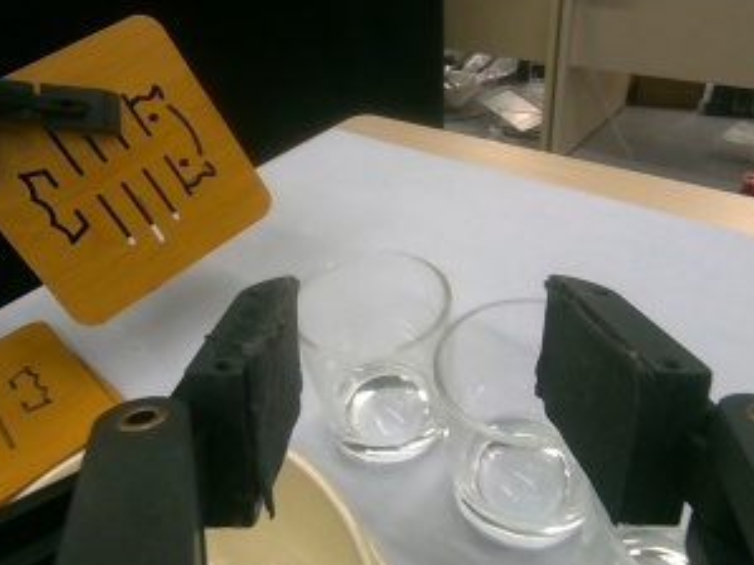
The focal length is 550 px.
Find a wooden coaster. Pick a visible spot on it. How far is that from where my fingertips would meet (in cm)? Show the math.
Where the fingertips would meet: at (416, 313), depth ≈ 11.2 cm
Wooden coaster: at (112, 208), depth ≈ 32.1 cm
Ahead = object depth − fingertip depth = 32.1 − 11.2 = 20.9 cm
Right of the fingertips ≈ -16.2 cm
Down from the fingertips ≈ -5.0 cm
Straight-line distance = √(ahead² + right² + down²) = √(20.9² + (-16.2)² + (-5.0)²) = 26.9 cm
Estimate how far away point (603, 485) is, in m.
0.08
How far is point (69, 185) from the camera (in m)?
0.31
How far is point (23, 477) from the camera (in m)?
0.28
